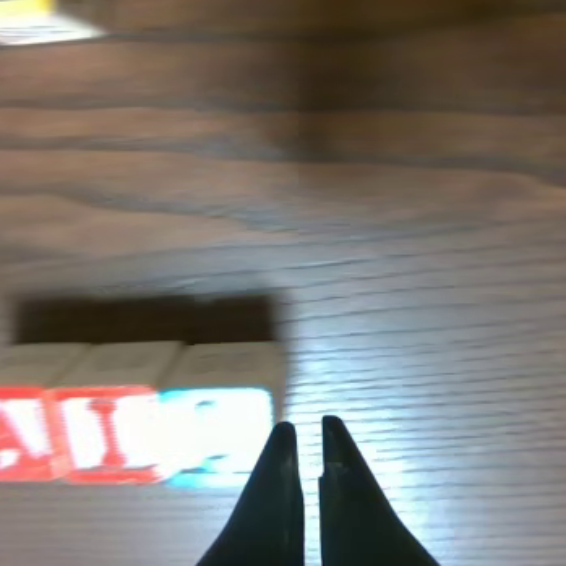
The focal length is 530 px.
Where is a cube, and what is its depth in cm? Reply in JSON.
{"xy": [8, 450], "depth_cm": 14.7}
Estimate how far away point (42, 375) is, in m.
0.15
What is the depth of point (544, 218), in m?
0.15
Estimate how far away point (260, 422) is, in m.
0.14
